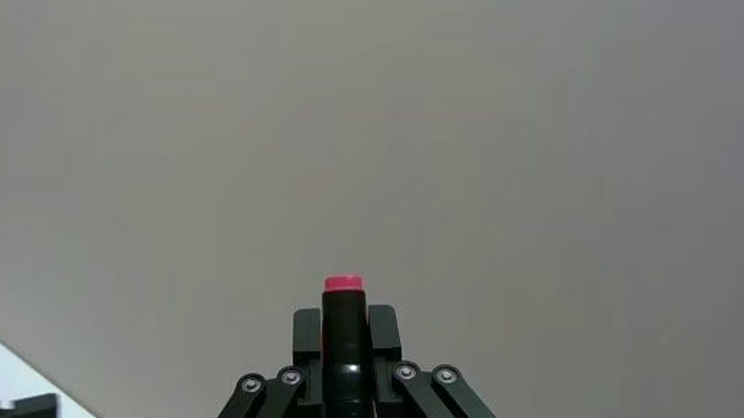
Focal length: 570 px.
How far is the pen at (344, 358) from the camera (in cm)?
14.0
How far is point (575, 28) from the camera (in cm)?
25.7
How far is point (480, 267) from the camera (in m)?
0.30
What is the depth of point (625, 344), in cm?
26.6
